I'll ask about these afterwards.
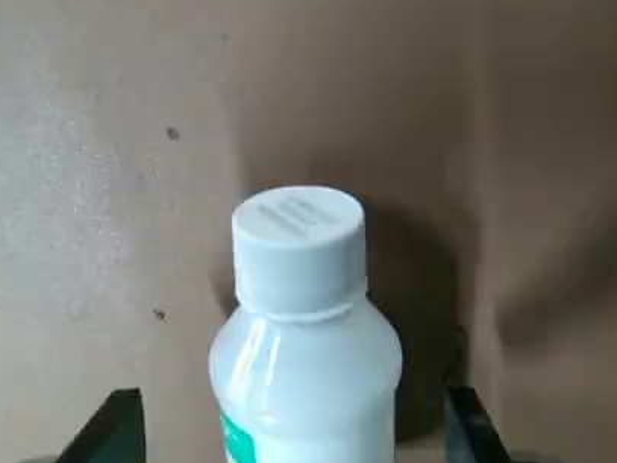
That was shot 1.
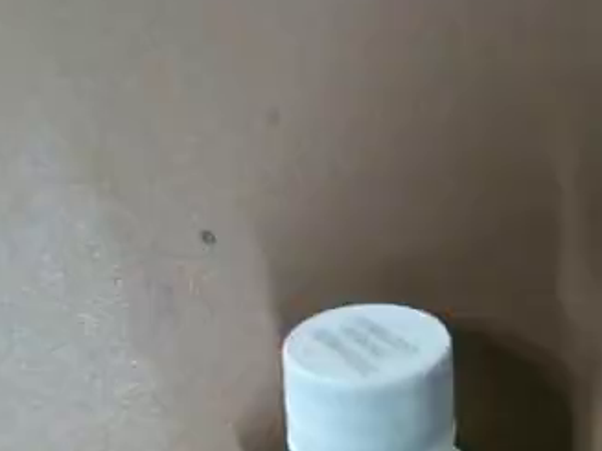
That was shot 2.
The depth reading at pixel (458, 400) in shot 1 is 133 millimeters.
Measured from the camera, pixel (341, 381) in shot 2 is 109 millimeters away.
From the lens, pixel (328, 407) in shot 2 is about 110 millimeters away.
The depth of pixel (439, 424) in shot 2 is 114 millimeters.
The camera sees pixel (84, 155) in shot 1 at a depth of 151 millimeters.
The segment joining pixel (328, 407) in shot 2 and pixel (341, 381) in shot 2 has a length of 5 millimeters.
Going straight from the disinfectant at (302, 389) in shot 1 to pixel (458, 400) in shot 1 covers 36 millimeters.
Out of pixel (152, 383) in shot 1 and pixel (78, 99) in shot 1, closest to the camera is pixel (78, 99) in shot 1.
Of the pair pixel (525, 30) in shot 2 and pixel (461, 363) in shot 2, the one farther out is pixel (461, 363) in shot 2.
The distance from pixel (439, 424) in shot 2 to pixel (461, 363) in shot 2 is 26 millimeters.
